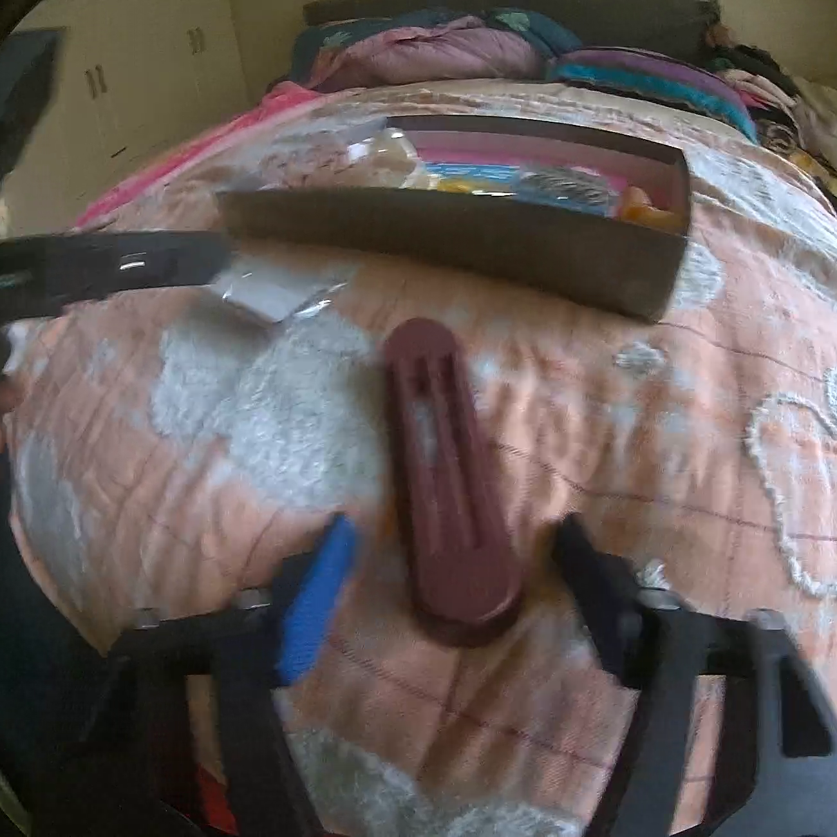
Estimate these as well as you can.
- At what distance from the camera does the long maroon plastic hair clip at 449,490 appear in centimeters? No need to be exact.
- 12 cm
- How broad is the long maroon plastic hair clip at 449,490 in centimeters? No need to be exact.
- 3 cm
